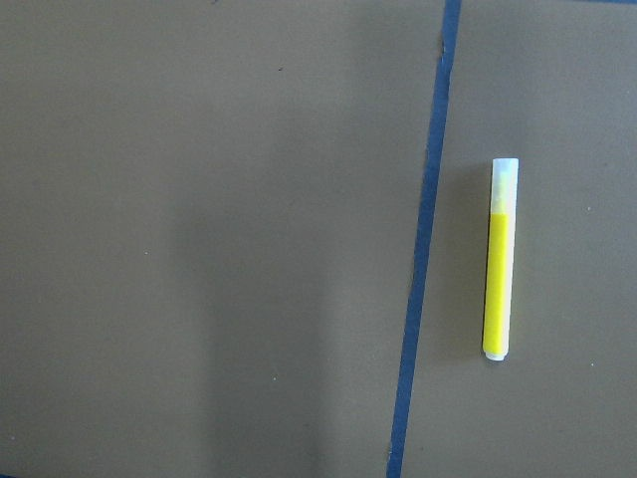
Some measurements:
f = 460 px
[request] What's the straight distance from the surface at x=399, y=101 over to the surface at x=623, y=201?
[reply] Just about 6.3 inches.
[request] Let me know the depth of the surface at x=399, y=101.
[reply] Around 12.1 inches.
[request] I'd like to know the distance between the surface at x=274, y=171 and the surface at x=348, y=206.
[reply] It comes to 2.3 inches.
